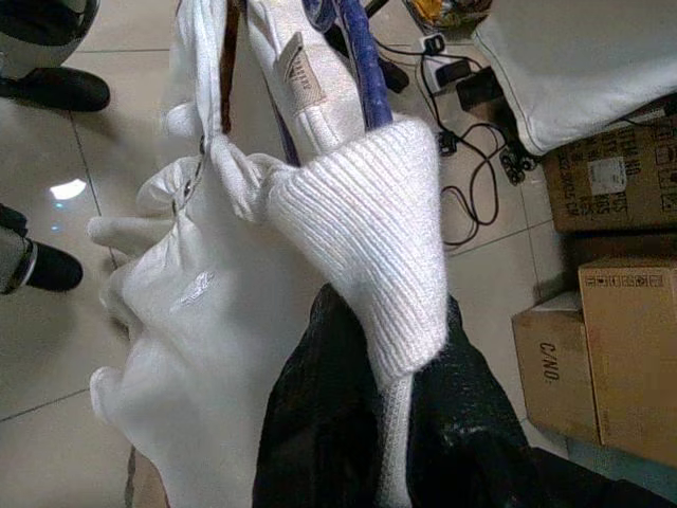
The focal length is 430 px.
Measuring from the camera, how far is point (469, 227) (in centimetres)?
114.0

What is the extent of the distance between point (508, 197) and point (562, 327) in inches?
15.18

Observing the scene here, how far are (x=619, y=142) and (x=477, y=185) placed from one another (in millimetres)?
374

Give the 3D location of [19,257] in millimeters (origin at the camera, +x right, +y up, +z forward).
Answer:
(-359, -9, 472)

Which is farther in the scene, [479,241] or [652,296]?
[479,241]

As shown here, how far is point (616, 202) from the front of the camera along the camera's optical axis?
113.6cm

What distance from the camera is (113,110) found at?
763mm

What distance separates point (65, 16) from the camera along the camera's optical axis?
1.507 feet

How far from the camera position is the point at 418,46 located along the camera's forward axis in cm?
105.0

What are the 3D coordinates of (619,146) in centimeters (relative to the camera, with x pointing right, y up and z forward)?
(73.6, 27.0, 110.3)

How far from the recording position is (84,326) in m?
0.723

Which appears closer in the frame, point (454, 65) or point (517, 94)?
point (517, 94)

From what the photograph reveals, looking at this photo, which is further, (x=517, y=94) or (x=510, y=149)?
(x=510, y=149)

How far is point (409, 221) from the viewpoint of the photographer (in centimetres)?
6.1

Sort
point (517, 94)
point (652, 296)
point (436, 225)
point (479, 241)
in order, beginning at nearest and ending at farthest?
point (436, 225) < point (517, 94) < point (652, 296) < point (479, 241)

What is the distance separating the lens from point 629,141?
1081 mm

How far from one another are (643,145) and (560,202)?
0.260 meters

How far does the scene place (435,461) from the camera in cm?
5.8

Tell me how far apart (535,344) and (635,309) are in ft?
0.898

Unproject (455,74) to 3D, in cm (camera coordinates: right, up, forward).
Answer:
(28.8, 43.4, 104.5)

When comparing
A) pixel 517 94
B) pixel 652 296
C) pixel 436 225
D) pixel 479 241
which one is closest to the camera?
pixel 436 225

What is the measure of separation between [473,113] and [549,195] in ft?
1.205

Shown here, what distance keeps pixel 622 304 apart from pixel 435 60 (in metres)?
0.727
